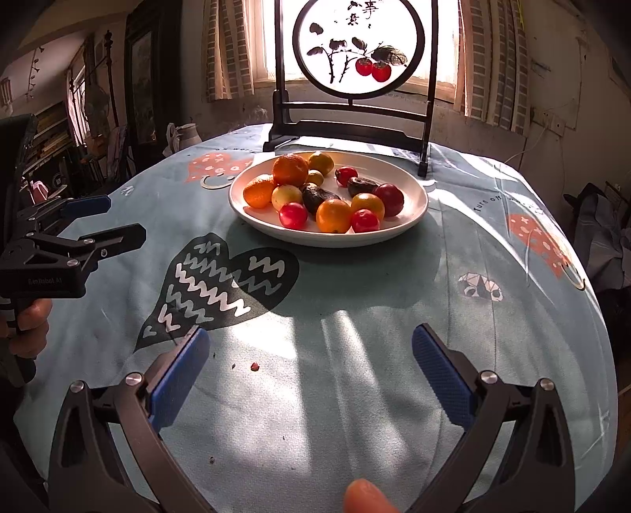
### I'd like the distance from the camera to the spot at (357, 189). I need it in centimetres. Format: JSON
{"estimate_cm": 30.8}

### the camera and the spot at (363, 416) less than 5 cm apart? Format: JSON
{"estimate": false}

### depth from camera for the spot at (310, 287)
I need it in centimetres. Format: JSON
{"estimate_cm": 21.2}

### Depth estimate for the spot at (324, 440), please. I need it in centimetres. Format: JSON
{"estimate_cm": 11.5}

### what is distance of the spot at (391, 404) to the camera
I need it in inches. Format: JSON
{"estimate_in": 5.1}

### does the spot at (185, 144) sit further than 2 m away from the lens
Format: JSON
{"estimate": false}

